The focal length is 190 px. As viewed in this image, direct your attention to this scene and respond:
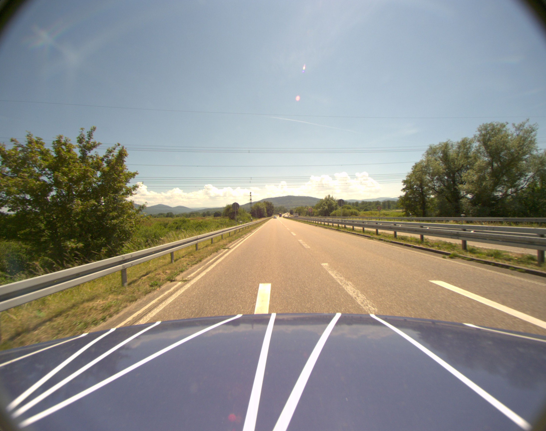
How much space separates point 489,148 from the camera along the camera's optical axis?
2655cm

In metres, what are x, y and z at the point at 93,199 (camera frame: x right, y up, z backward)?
(-7.11, 0.71, -7.55)

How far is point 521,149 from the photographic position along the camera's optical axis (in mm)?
24282

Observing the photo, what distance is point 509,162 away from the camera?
26.2 m

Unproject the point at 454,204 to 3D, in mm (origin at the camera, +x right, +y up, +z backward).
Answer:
(28733, 2166, -30489)

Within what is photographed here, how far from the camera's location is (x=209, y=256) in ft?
25.8

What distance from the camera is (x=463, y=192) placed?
33.8m

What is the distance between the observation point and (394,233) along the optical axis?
40.4 feet

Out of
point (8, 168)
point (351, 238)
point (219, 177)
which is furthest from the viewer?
point (219, 177)

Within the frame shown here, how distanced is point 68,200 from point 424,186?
158ft

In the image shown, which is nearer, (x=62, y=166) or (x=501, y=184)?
(x=62, y=166)

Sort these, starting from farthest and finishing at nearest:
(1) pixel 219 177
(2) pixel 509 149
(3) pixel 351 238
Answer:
(1) pixel 219 177 → (2) pixel 509 149 → (3) pixel 351 238

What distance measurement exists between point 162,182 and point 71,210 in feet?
152

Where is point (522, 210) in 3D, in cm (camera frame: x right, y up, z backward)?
(3486, 96, -2696)

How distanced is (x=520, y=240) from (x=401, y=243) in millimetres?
3897

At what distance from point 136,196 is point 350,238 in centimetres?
1197

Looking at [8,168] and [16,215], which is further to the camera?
[8,168]

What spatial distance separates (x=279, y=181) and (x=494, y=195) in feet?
136

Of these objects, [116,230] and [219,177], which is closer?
[116,230]

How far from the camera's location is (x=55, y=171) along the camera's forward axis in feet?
21.9

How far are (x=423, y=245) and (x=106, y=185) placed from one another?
12.9 meters

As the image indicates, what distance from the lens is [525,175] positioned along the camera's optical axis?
27839mm

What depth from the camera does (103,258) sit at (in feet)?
23.1
